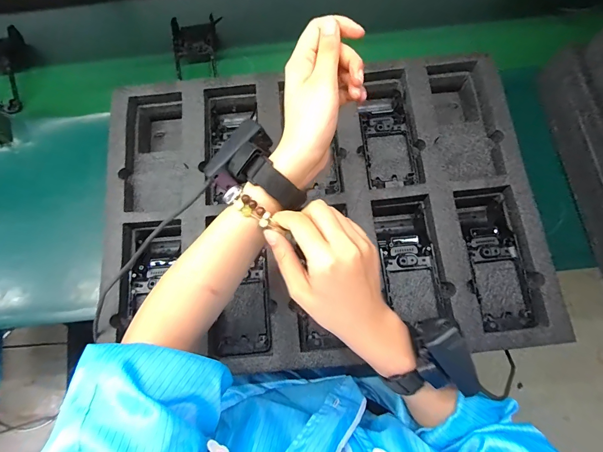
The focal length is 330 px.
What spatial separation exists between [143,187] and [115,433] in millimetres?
355

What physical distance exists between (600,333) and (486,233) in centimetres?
100.2

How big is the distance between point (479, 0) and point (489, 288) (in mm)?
675

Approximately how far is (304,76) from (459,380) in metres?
0.299

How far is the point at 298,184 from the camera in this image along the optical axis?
0.310 m

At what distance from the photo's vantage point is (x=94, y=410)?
0.237m

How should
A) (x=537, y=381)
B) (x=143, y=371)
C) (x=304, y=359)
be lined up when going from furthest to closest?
(x=537, y=381) > (x=304, y=359) > (x=143, y=371)

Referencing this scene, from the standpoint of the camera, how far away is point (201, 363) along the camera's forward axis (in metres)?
0.289

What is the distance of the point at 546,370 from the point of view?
1097 millimetres

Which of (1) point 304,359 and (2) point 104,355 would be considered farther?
(1) point 304,359

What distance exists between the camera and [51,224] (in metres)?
0.554

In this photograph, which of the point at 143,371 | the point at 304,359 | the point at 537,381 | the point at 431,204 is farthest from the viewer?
the point at 537,381

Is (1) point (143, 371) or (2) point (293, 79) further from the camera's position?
(2) point (293, 79)

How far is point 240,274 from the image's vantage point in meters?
0.322

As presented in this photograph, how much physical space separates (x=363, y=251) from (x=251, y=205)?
107mm

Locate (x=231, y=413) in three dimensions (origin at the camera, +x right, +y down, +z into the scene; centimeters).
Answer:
(-7.5, 20.1, 35.5)

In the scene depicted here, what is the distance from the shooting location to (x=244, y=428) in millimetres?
327

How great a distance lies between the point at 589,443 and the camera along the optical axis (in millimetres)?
1028

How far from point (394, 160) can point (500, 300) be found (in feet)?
0.792

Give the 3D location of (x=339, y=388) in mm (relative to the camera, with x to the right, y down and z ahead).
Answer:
(45, 196, 399)

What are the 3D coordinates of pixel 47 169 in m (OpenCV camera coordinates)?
(-0.425, -0.094, 0.554)

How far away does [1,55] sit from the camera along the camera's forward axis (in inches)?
25.59
